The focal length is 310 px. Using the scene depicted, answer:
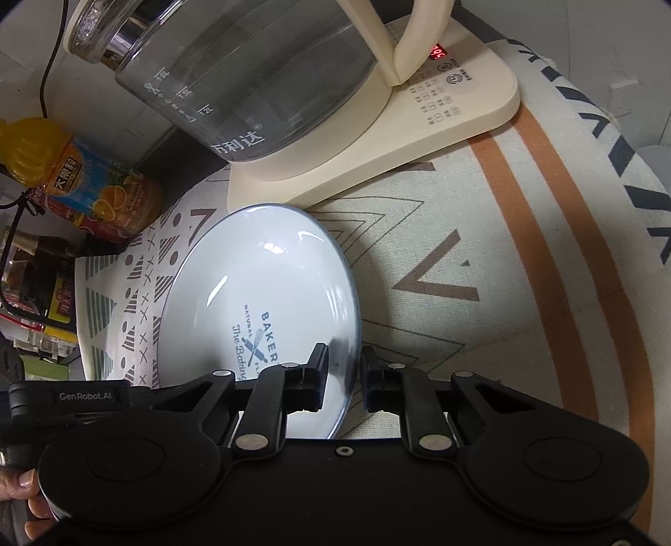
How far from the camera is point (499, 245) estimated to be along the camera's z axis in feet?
0.485

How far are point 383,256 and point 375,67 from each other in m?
0.114

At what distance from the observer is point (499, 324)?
136 millimetres

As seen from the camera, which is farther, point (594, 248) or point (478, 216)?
point (478, 216)

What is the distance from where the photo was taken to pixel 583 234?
0.126 metres

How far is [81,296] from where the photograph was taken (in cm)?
32.8

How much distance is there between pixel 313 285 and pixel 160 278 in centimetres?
21.9

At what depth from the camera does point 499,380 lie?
127mm

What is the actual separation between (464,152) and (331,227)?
97 mm

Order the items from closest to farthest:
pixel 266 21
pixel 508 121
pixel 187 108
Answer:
pixel 266 21 → pixel 187 108 → pixel 508 121

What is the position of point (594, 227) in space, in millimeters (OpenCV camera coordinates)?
(130, -26, 123)

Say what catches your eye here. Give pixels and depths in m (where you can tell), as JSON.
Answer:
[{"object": "plate", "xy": [260, 303], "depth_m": 0.207}, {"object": "glass kettle", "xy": [260, 72]}, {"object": "orange juice bottle", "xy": [84, 181], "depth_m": 0.260}, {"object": "red display", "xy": [438, 53]}]

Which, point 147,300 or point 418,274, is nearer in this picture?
point 418,274

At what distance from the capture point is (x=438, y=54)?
0.172 metres

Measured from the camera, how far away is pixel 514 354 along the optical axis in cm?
12.8

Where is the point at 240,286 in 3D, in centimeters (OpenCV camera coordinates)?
(-7.5, 0.7, 21.7)

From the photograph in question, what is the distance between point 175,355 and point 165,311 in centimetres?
3.6

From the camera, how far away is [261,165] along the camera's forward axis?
0.607ft
